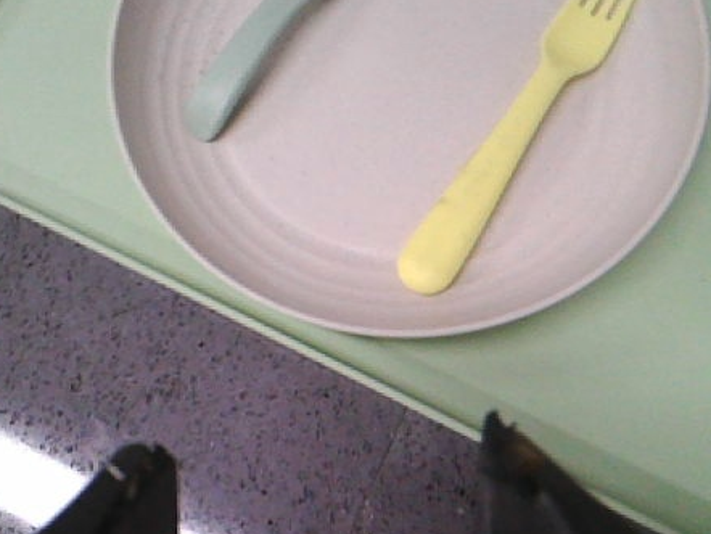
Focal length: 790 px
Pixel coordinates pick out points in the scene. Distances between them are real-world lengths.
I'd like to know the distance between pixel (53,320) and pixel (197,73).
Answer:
My estimate is 4.7 inches.
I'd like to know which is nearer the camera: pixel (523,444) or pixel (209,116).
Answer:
That's pixel (523,444).
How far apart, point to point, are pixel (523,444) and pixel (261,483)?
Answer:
roughly 7.6 inches
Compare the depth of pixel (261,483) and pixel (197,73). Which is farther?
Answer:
The farther one is pixel (197,73).
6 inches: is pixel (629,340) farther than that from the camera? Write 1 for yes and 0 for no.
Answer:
1
